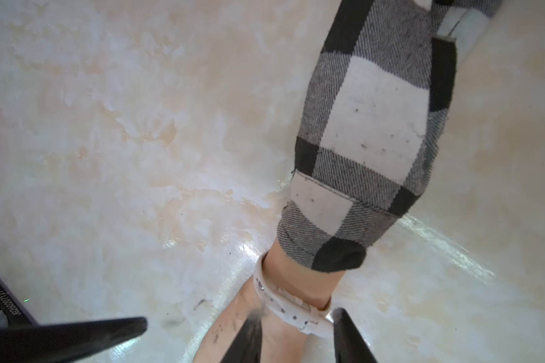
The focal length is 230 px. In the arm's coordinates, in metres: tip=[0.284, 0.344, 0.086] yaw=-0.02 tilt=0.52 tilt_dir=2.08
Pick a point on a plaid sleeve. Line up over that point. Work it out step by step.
Plaid sleeve: pixel (379, 91)
Where the gripper would land: (306, 301)
Offset right in the image ≈ 0.033 m
Offset up in the image ≈ 0.089 m
Image right, in the arm's axes = (cos(yaw), sin(yaw)) = (cos(-0.02), sin(-0.02)) = (1.000, -0.020)
Image up, in the arm's axes = (-sin(yaw), cos(yaw)) = (0.020, 1.000)
Move = offset right × image right + offset up × image up = 0.033 × (1.000, -0.020) + 0.089 × (0.020, 1.000) = (0.035, 0.088) m
Target = tip + move = (0.284, 0.344) + (0.035, 0.088) = (0.319, 0.432) m
Length of the move = √(0.035² + 0.088²) = 0.095 m
Lined up already (within 0.02 m)? 0.095 ≥ 0.02, so no
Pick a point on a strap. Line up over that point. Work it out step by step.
Strap: pixel (303, 319)
Where the gripper would land: (306, 301)
Offset right in the image ≈ -0.001 m
Offset up in the image ≈ -0.009 m
Image right, in the arm's axes = (cos(yaw), sin(yaw)) = (cos(-0.02), sin(-0.02)) = (1.000, -0.020)
Image up, in the arm's axes = (-sin(yaw), cos(yaw)) = (0.020, 1.000)
Move = offset right × image right + offset up × image up = -0.001 × (1.000, -0.020) + (-0.009) × (0.020, 1.000) = (-0.001, -0.009) m
Target = tip + move = (0.284, 0.344) + (-0.001, -0.009) = (0.283, 0.335) m
Length of the move = √((-0.001)² + (-0.009)²) = 0.009 m
Lined up already (within 0.02 m)? 0.009 < 0.02, so yes
